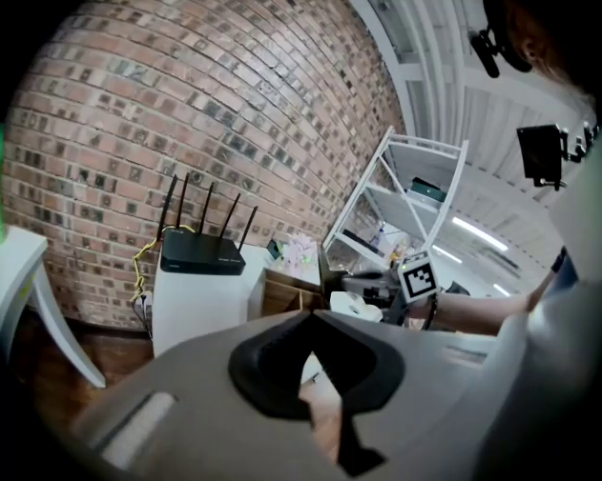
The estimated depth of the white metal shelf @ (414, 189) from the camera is 0.76 m.
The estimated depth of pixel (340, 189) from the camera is 0.92 m.
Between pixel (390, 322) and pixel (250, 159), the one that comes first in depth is pixel (390, 322).
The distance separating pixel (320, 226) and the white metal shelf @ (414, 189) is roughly 0.69 m.
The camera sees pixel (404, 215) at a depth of 1.02 m.
